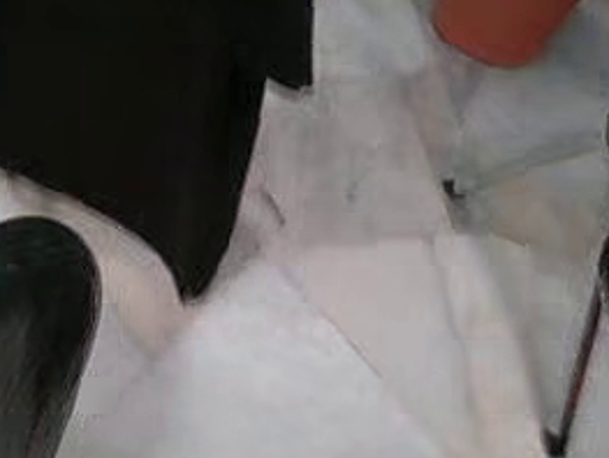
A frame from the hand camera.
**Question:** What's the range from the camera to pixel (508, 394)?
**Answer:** roughly 44.9 in

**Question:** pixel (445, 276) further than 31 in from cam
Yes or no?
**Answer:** yes

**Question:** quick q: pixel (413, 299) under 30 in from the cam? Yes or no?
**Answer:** no

